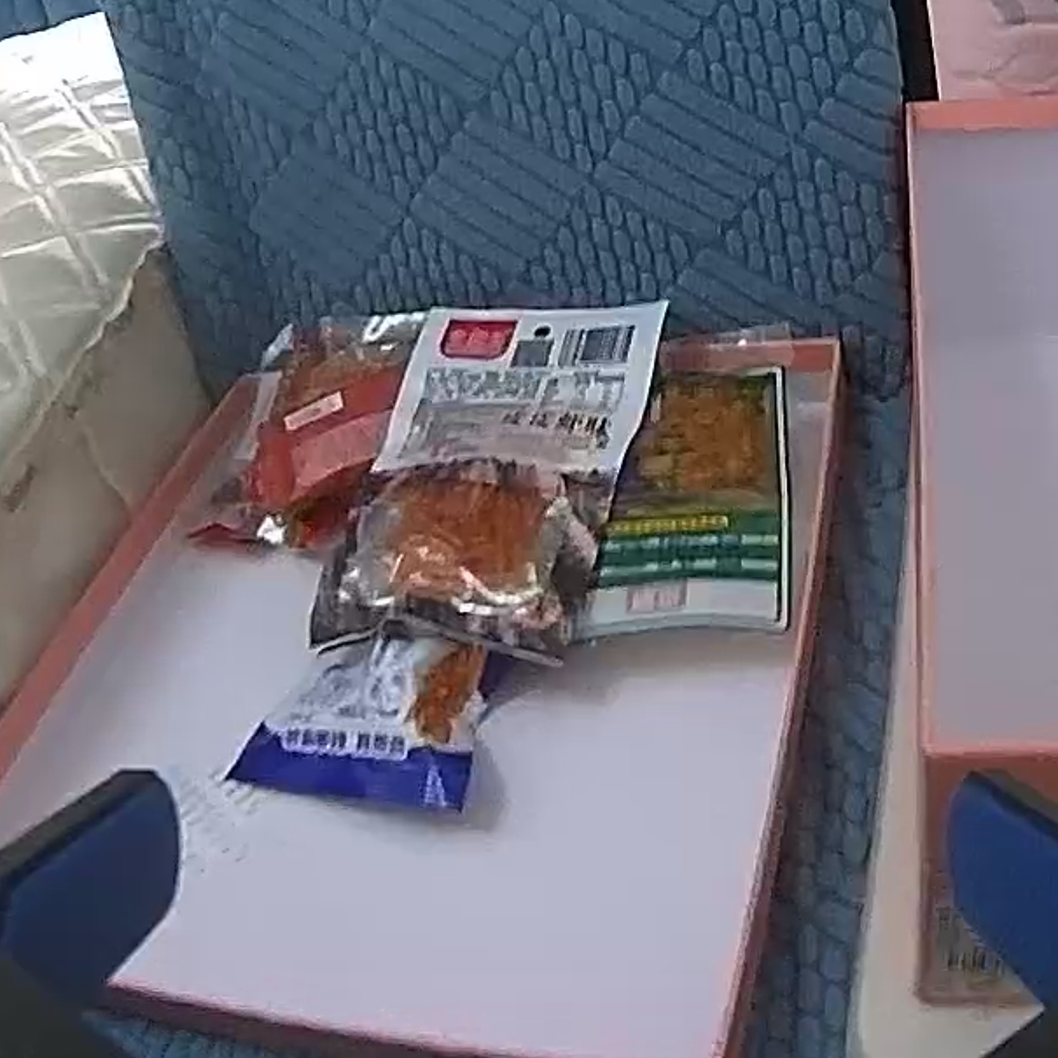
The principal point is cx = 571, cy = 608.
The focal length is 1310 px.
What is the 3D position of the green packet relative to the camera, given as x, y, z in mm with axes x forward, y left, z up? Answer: 493, -51, -17
